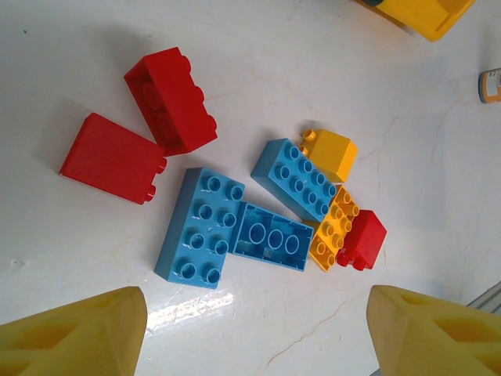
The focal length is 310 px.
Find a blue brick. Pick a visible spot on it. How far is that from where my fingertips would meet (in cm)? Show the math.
Where the fingertips would meet: at (256, 302), depth ~ 9.4 cm
Blue brick: at (196, 247), depth ~ 16.4 cm
Ahead = object depth - fingertip depth = 16.4 - 9.4 = 7.0 cm
Right of the fingertips ~ -3.1 cm
Down from the fingertips ~ -0.3 cm
Total distance = sqrt(ahead**2 + right**2 + down**2) = sqrt(7.0**2 + (-3.1)**2 + (-0.3)**2) = 7.7 cm
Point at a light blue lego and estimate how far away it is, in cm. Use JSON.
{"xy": [270, 238], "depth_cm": 20.3}
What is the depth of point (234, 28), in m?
0.204
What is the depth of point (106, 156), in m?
0.142
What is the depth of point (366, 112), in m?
0.300
